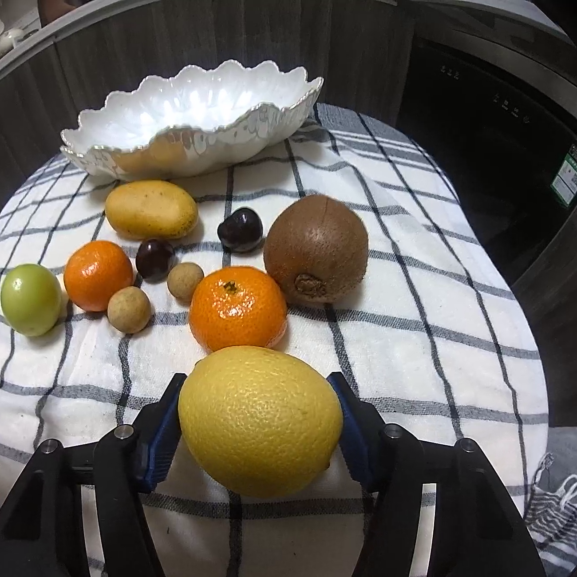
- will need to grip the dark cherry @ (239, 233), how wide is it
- 2.8 cm
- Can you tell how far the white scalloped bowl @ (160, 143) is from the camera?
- 15.3 cm
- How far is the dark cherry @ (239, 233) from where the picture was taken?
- 16.4 cm
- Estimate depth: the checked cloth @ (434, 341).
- 13.8 cm
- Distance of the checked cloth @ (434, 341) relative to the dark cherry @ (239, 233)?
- 13.6 cm
